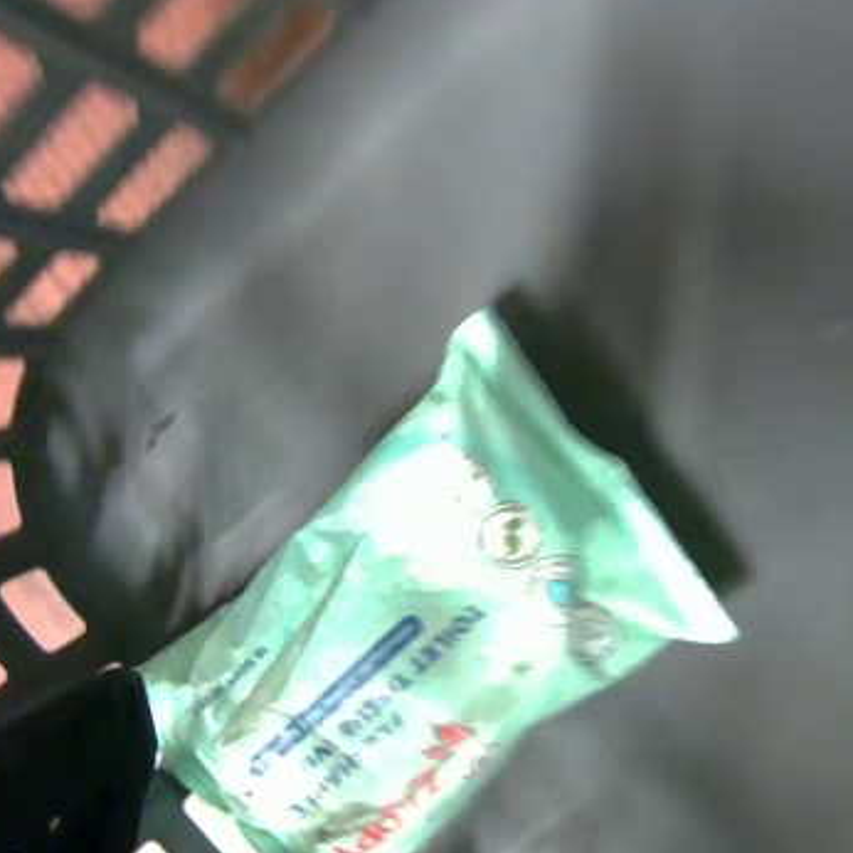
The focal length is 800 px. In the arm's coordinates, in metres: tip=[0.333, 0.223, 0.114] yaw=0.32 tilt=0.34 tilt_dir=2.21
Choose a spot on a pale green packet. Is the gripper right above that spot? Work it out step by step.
Pale green packet: at (484, 580)
Spot straight below the gripper: (561, 553)
Offset right in the image ~ -0.015 m
Offset up in the image ~ -0.005 m
Image right, in the arm's axes = (cos(yaw), sin(yaw)) = (cos(0.32), sin(0.32)) = (0.949, 0.315)
Image up, in the arm's axes = (-sin(yaw), cos(yaw)) = (-0.315, 0.949)
Move = offset right * image right + offset up * image up = -0.015 * (0.949, 0.315) + (-0.005) * (-0.315, 0.949) = (-0.013, -0.009) m
New position = tip + move = (0.333, 0.223) + (-0.013, -0.009) = (0.320, 0.214) m
Length of the move = sqrt((-0.013)**2 + (-0.009)**2) = 0.016 m
Lined up (within 0.02 m)? 0.016 < 0.02, so yes
